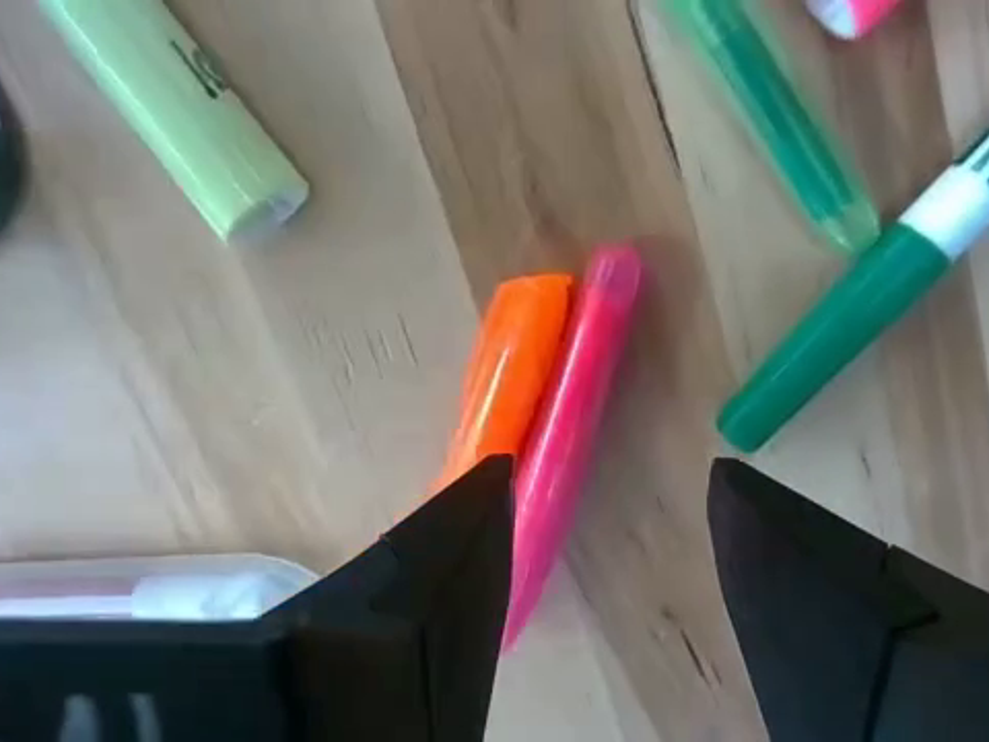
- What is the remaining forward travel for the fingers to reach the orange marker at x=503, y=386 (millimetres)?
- Approximately 16 millimetres
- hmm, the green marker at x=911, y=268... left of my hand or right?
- Right
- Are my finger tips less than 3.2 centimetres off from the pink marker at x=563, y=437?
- Yes
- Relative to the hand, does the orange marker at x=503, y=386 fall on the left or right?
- Left
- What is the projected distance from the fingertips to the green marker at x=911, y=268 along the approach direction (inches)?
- Approximately 0.4 inches
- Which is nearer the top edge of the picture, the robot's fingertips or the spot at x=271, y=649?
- The robot's fingertips
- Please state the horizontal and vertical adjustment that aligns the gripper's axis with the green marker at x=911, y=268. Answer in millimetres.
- Right: 46 millimetres, up: 35 millimetres
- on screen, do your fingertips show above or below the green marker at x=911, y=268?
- Below
